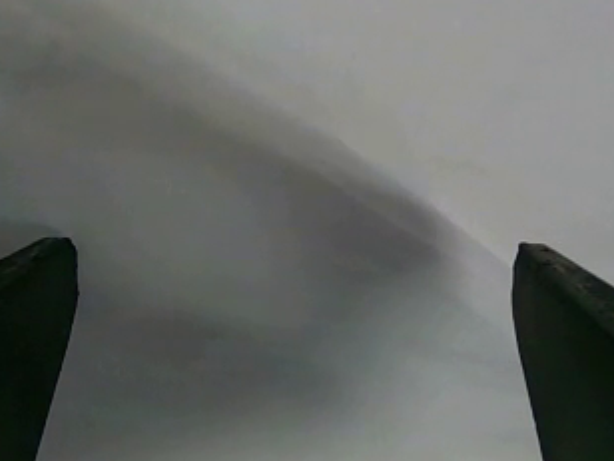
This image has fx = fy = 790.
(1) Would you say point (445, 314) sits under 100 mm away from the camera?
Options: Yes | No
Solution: No
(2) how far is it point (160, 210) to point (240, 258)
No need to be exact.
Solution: 21 mm
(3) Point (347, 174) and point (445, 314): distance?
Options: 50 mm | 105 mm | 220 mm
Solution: 50 mm
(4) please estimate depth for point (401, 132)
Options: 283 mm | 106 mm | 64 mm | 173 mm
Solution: 173 mm
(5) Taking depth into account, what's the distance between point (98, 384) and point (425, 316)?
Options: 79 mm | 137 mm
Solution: 79 mm
